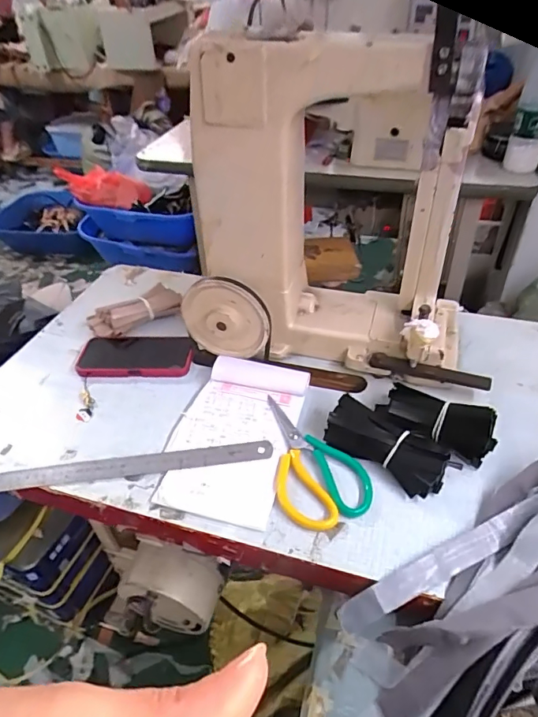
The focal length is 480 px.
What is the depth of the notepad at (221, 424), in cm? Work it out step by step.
Edge pixels: (253, 362), (206, 518)
Actual size across the line of sight ≈ 20.3 cm
Size in the image = √((253 − 206)² + (518 − 362)²) = 163 px
Depth = focal length × actual size / size in the image = 480 × 20.3 / 163 = 59.8 cm
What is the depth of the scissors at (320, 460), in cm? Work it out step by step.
Edge pixels: (268, 406), (372, 484)
Actual size across the line of sight ≈ 15.2 cm
Size in the image = √((372 − 268)² + (484 − 406)²) = 130 px
Depth = focal length × actual size / size in the image = 480 × 15.2 / 130 = 56.1 cm
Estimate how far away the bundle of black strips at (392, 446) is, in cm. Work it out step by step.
Edge pixels: (329, 412), (442, 486)
Actual size across the line of sight ≈ 15.6 cm
Size in the image = √((442 − 329)² + (486 − 412)²) = 135 px
Depth = focal length × actual size / size in the image = 480 × 15.6 / 135 = 55.5 cm
